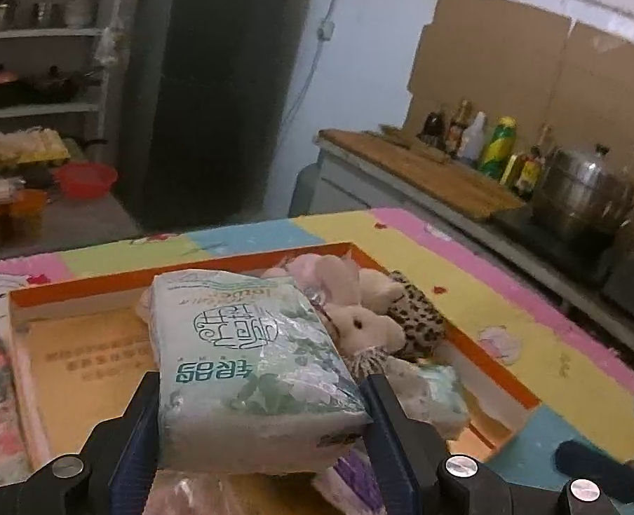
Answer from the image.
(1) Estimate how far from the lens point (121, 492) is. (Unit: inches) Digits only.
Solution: 2.8
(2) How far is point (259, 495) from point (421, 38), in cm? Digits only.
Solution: 174.8
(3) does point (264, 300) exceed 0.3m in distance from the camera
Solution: no
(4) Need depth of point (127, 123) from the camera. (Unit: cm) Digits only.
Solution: 191.1
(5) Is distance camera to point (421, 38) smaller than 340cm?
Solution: yes
